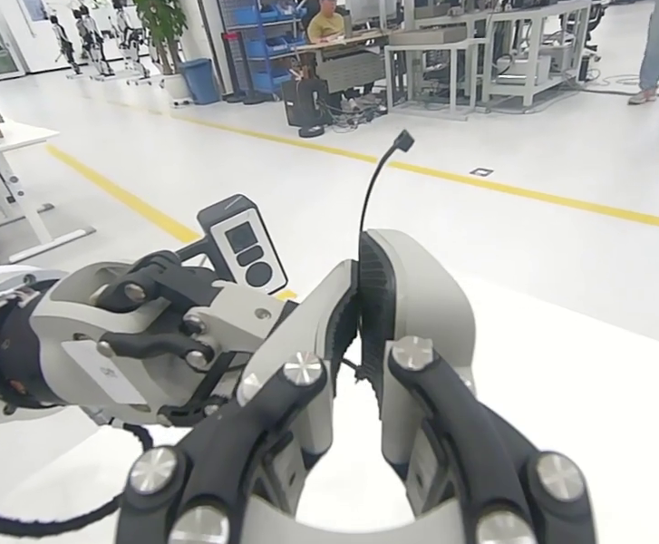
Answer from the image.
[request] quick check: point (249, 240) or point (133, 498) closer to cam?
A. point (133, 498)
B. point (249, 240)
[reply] A. point (133, 498)
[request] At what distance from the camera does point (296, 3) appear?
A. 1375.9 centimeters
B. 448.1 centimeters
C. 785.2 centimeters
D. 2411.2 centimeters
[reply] B. 448.1 centimeters
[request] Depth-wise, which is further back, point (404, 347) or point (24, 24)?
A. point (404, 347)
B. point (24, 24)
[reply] B. point (24, 24)
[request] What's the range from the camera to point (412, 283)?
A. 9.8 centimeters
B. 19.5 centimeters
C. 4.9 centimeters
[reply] A. 9.8 centimeters
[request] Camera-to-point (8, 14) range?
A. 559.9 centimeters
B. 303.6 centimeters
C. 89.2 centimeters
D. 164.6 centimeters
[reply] A. 559.9 centimeters
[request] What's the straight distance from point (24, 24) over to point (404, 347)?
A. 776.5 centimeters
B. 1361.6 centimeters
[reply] A. 776.5 centimeters
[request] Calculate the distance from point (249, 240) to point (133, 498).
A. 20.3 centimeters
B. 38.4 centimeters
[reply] A. 20.3 centimeters
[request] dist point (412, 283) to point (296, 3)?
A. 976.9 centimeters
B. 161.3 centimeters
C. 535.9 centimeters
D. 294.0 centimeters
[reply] C. 535.9 centimeters
